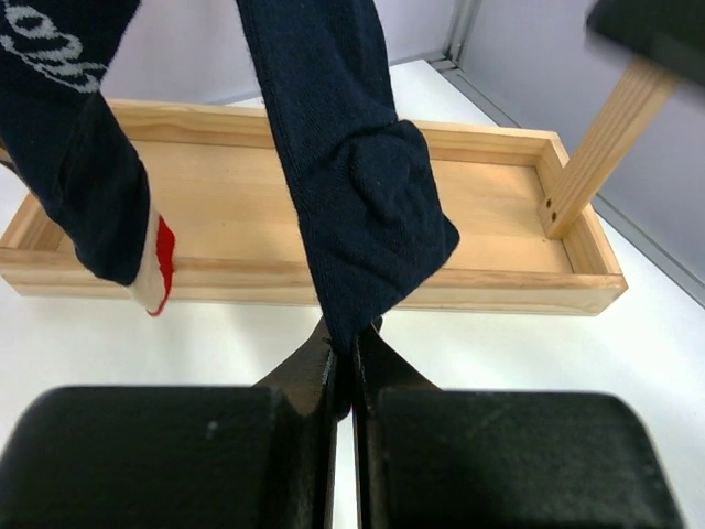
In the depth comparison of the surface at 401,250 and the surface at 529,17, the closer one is the surface at 401,250.
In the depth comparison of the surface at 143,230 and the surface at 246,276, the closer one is the surface at 143,230.
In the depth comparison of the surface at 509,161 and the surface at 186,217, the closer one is the surface at 186,217.
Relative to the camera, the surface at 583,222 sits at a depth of forty-five centimetres.
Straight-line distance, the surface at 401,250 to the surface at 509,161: forty-eight centimetres.
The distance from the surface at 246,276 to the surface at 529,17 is fifty-seven centimetres.
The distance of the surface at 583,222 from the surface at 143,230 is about forty-two centimetres.
